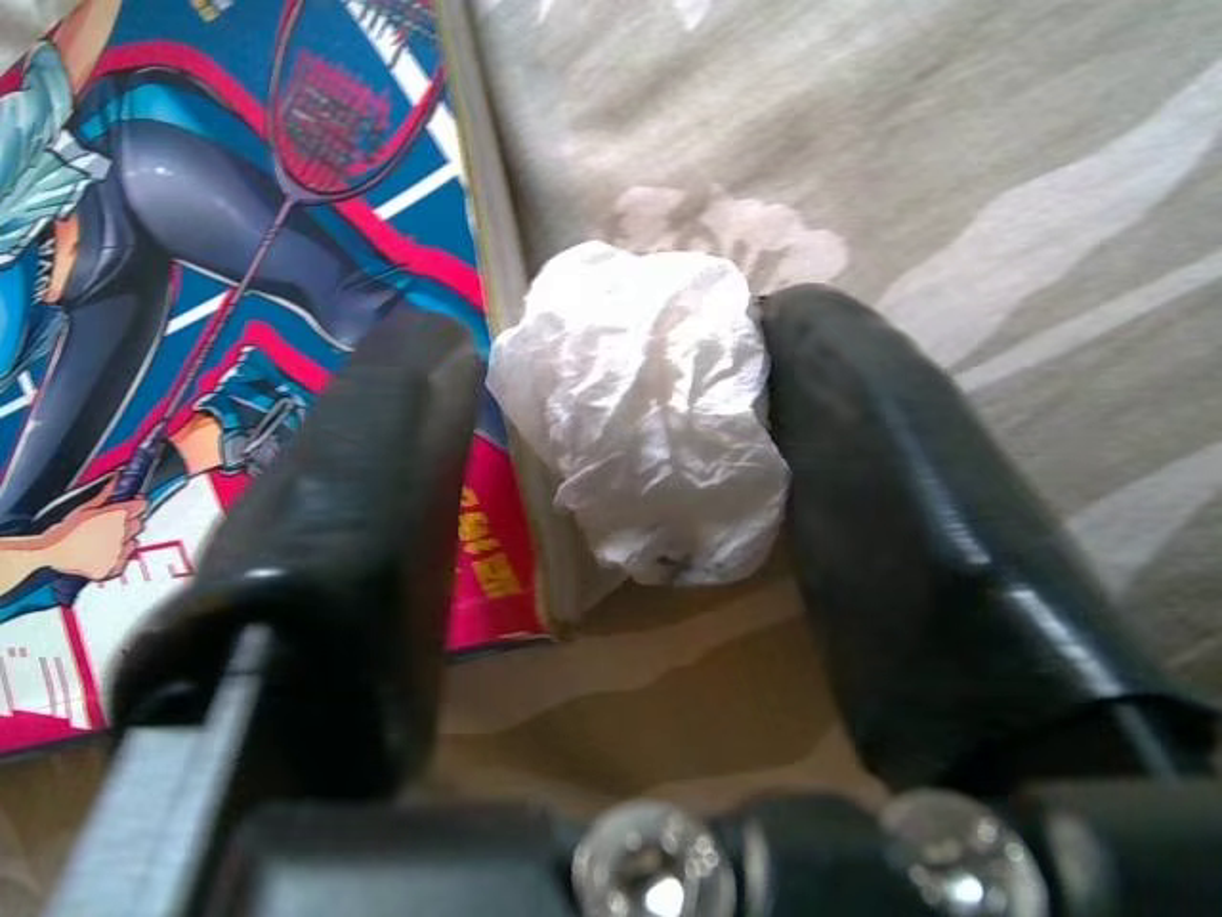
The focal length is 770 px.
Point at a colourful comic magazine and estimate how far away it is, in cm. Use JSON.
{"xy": [235, 182], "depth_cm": 13.7}
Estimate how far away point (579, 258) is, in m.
0.108
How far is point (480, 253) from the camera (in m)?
0.115
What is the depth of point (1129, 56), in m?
0.094
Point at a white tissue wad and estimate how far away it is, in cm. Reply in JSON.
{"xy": [631, 373], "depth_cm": 9.0}
